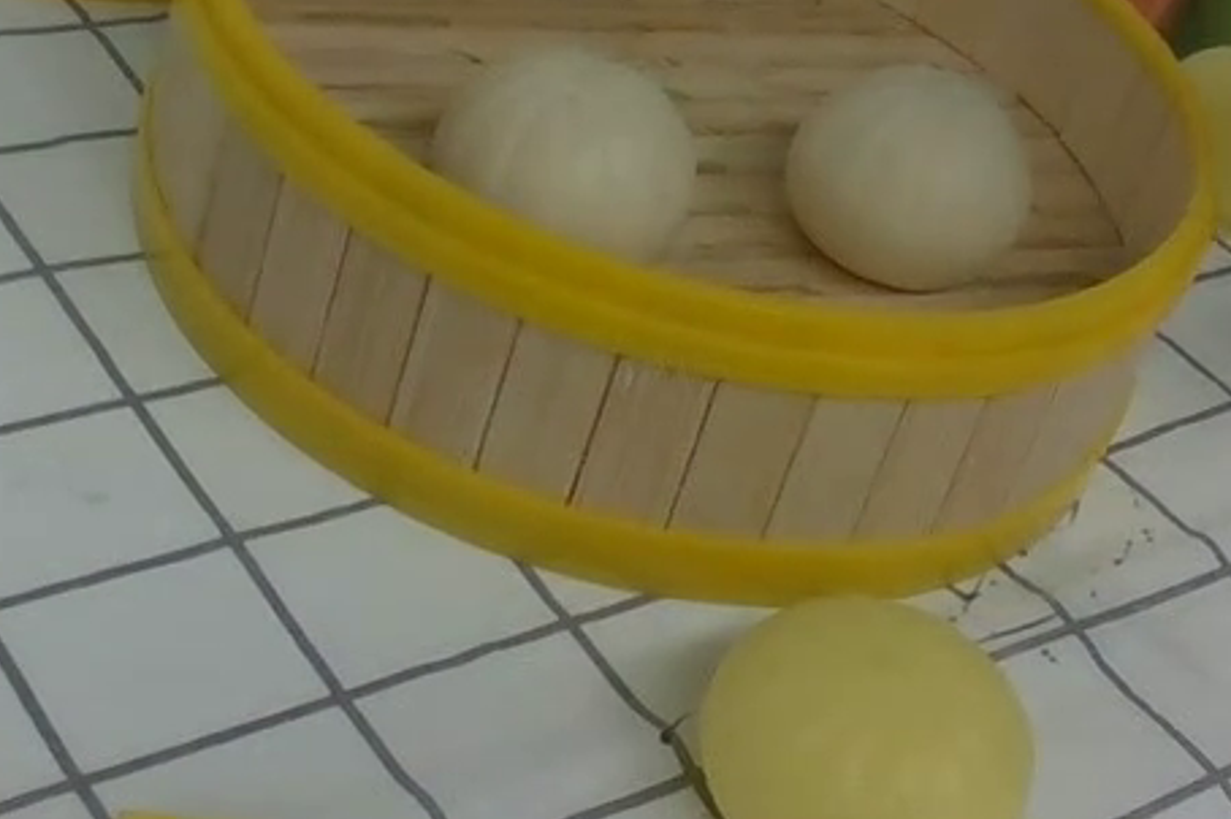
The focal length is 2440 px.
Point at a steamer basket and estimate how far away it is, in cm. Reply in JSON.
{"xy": [725, 427], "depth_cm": 43.3}
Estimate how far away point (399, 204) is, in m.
0.428
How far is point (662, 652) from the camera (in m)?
0.446
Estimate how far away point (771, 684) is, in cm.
40.0
